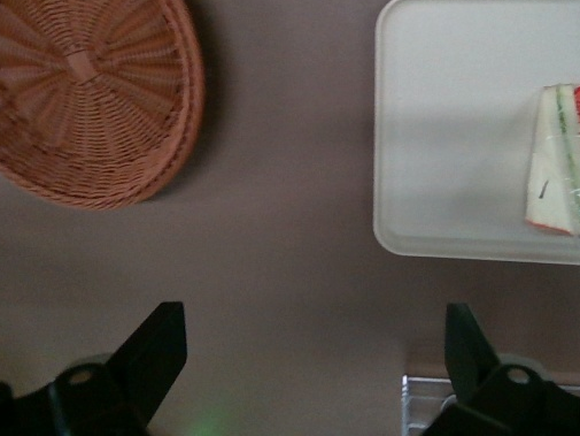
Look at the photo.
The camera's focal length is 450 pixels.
Q1. How far should I advance the hand so its fingertips are level with the reddish-brown basket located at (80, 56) in centimeters? Reply in plain English.
A1. 31.8 centimetres from the fingertips.

Q2. Which way is the reddish-brown basket from the fingertips, left or right, and how far in centimeters? Reply in plain English.
A2. Probably 26.6 centimetres left.

Q3. what correction lines the end effector up with the cream tray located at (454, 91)? horizontal and vertical
Answer in centimeters. Reply in plain English.
A3. Move 11.3 centimetres right and 7.8 centimetres up.

Q4. In the wrist cam view, is the reddish-brown basket up or down from where the gripper points, and by how much in centimeters? Reply in plain English.
A4. Move 11.4 centimetres up.

Q5. Forward distance along the tool axis, fingertips to the sandwich in centimeters? Reply in plain English.
A5. Around 22.9 centimetres forward.

